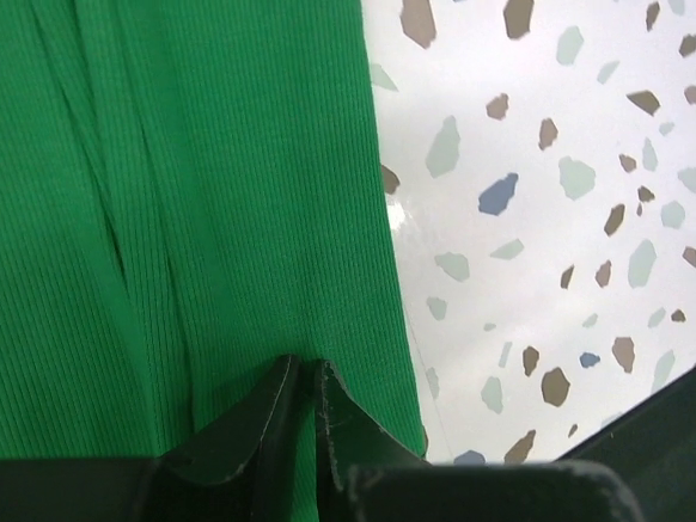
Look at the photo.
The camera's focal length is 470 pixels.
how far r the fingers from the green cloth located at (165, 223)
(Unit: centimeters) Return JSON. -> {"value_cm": 6.1}
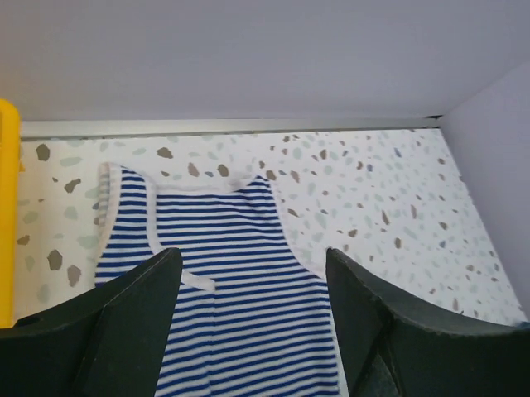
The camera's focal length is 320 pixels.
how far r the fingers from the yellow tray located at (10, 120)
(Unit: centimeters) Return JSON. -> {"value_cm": 28.3}
